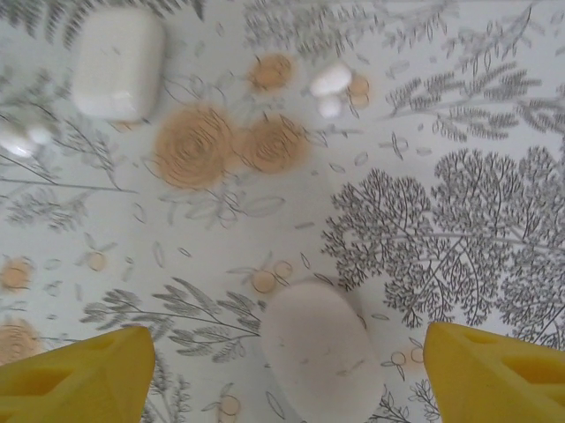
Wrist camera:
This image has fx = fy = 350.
<question>Distance between the pale rounded case at pixel (321, 352) and the floral table at pixel (459, 220) please</question>
<answer>0.087 m</answer>
<question>Which of these is closer to the viewer: the pale rounded case at pixel (321, 352) or the white case at pixel (117, 63)?</question>
<answer>the pale rounded case</answer>
<question>Distance of the floral table at pixel (459, 220) from the lens?</question>
<answer>0.158 m</answer>
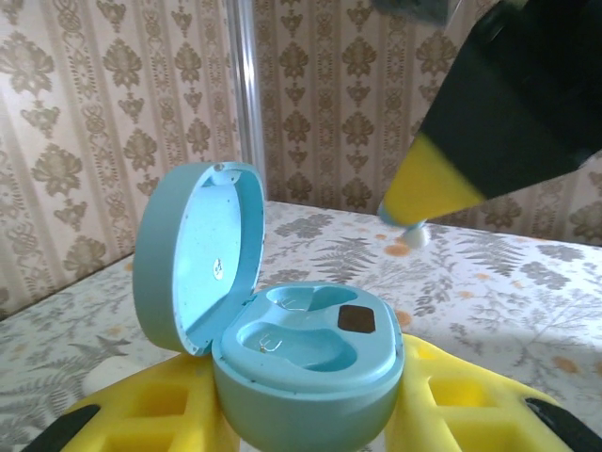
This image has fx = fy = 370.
<question>Distance between the case at pixel (309, 362) and the surface at (96, 416) please</question>
<answer>0.037 m</answer>
<question>Which of these is closer to the viewer: the case at pixel (309, 362) or the surface at (440, 203)?</question>
<answer>the case at pixel (309, 362)</answer>
<question>Distance of the surface at (308, 218) from the lens?</question>
<answer>0.725 m</answer>
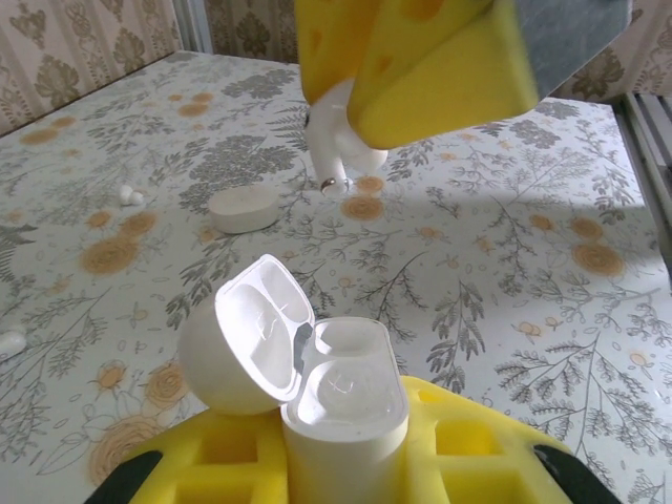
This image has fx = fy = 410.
<question>Distance between the surface at (406, 349) and the case at pixel (347, 403) please</question>
<answer>0.211 m</answer>
<question>Which of these is closer to the viewer: the surface at (632, 222) or the case at pixel (347, 403)?</question>
<answer>the case at pixel (347, 403)</answer>
<question>Distance of the surface at (501, 440) from the lens?</question>
<answer>0.063 m</answer>
